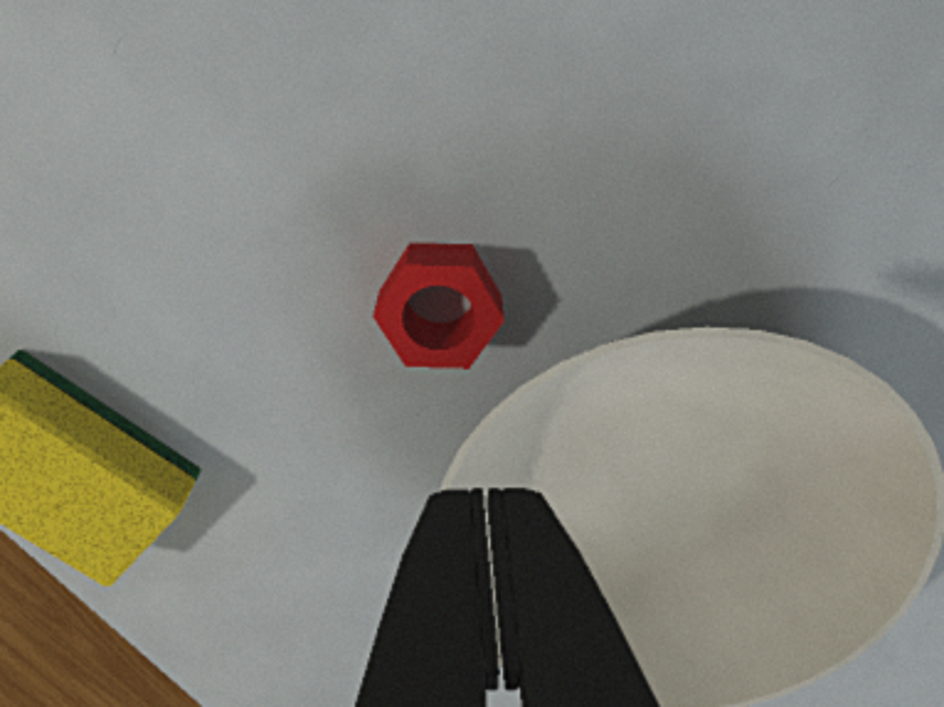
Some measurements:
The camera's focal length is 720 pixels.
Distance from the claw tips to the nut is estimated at five inches.
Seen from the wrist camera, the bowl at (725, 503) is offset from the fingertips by four inches to the right.
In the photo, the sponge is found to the left of the gripper.
